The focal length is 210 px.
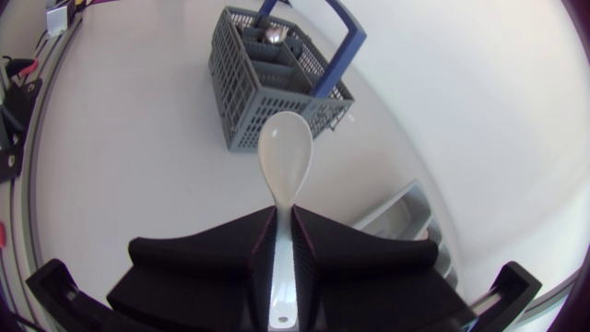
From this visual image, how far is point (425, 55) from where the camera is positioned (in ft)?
1.693

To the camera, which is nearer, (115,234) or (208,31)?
(115,234)

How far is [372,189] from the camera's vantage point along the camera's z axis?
1.257 feet

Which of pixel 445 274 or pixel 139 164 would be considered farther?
pixel 445 274

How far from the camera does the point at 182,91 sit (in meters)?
0.292

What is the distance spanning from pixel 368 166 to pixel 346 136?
78mm

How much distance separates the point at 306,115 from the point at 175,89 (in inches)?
8.31

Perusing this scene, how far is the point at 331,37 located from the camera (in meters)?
0.781

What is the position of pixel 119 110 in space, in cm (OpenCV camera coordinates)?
(-23.5, -6.4, 22.1)

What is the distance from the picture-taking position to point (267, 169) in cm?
10.1

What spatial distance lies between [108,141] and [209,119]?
15.3cm

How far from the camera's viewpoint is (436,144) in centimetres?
55.7

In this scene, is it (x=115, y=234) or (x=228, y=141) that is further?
(x=228, y=141)

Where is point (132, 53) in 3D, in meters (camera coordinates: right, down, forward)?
(-0.287, -0.189, 0.277)

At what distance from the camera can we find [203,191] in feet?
0.760

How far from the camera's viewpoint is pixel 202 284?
0.128 ft

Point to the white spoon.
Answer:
(283,161)

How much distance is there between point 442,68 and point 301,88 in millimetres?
565
